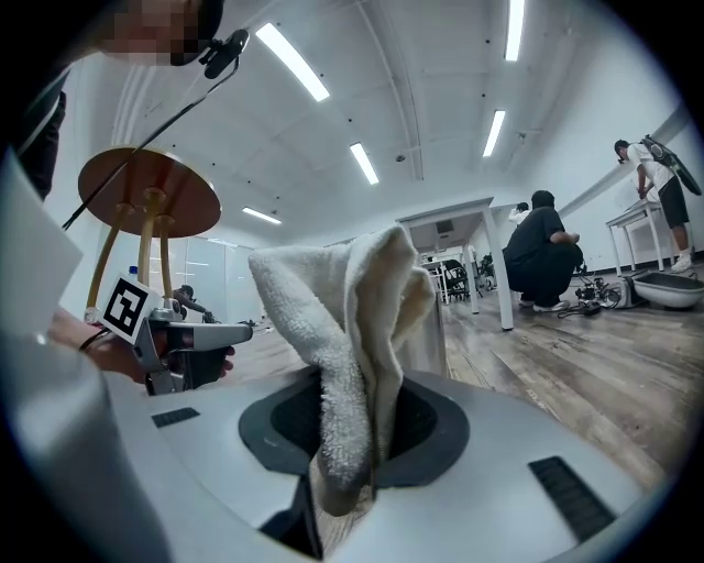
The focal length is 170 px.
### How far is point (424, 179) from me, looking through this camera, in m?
around 4.10 m

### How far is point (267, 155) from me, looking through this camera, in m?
around 2.99 m

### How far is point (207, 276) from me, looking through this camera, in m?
around 3.43 m

